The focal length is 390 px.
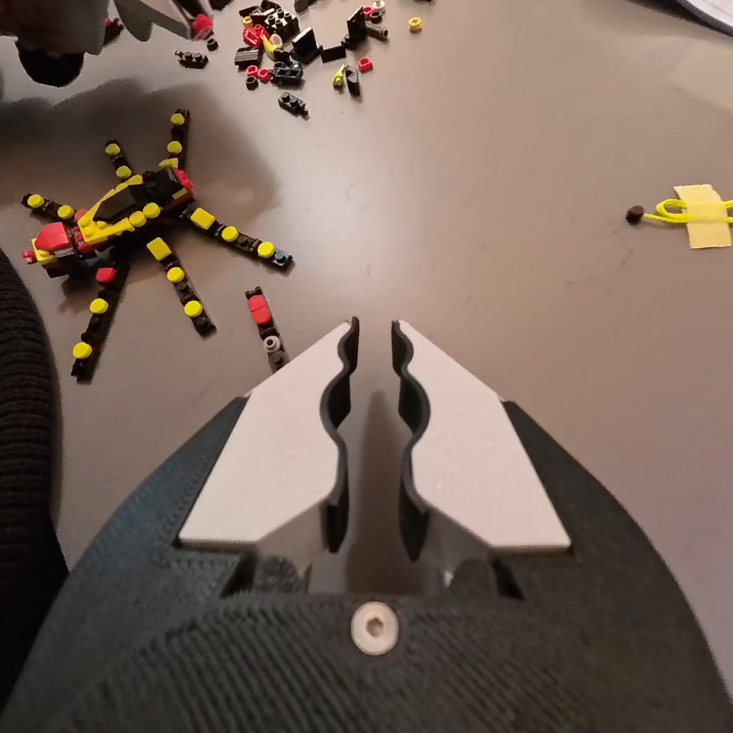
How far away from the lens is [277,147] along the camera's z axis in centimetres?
22.9

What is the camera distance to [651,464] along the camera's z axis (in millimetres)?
142

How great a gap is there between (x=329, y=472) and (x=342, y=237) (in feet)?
0.496

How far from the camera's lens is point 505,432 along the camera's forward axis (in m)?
0.084

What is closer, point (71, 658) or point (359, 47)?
point (71, 658)

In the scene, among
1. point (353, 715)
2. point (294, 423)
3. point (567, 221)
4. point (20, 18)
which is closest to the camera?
point (353, 715)

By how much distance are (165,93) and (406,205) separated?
0.195 meters

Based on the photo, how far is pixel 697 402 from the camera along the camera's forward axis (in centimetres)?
14.6

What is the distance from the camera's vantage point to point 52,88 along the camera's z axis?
0.931 ft

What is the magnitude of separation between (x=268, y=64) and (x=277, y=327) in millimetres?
196

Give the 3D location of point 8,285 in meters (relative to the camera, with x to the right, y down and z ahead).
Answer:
(-0.191, -0.044, 0.214)

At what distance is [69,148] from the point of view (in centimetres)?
25.8

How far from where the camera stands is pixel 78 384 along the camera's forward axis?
195 millimetres

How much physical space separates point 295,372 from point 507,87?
0.219 meters

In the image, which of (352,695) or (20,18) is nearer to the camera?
(352,695)

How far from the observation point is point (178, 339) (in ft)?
0.639

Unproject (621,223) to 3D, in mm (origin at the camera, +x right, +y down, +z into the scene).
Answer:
(118, -67, 176)
